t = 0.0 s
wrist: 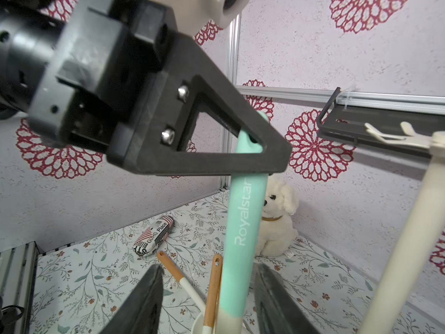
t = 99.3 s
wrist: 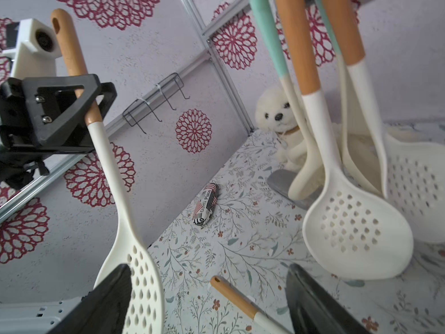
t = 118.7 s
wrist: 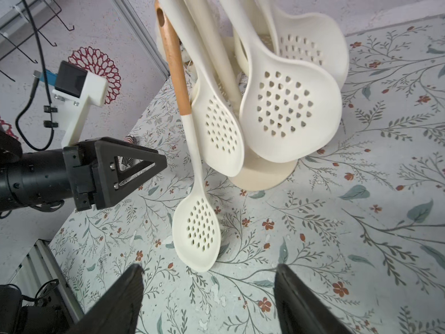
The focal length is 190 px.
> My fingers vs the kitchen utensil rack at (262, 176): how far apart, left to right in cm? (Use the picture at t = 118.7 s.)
right by 9.4
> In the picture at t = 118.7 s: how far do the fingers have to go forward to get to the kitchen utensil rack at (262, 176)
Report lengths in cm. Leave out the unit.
23.2
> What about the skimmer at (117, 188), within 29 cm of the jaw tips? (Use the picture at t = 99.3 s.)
yes
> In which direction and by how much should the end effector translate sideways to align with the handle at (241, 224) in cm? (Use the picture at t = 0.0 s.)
right by 1.7
